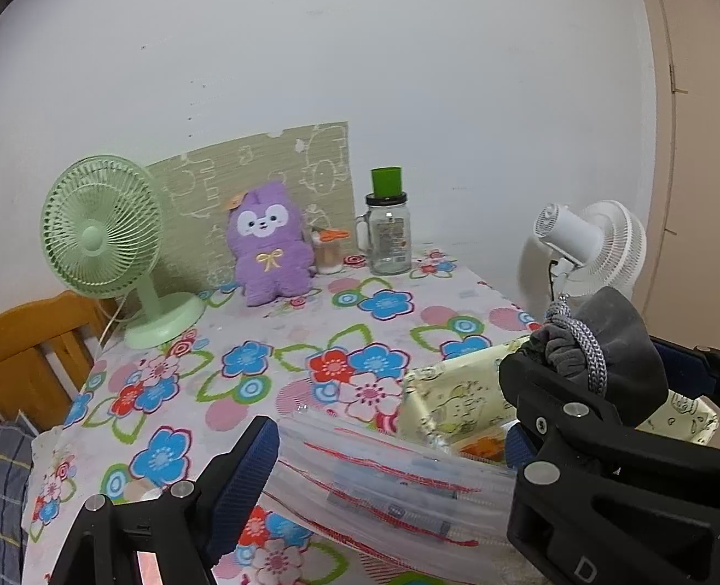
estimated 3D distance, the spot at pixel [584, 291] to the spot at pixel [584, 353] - 28.2 in
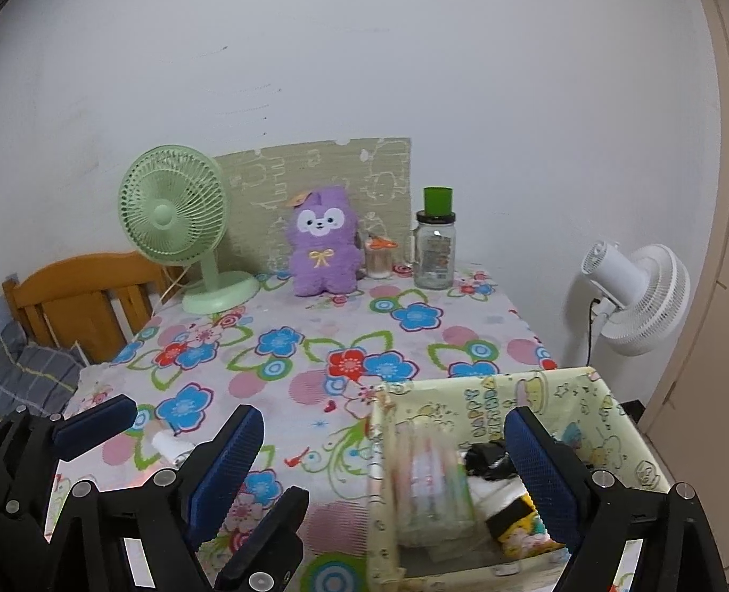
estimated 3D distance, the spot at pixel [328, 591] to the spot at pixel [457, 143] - 29.4 in
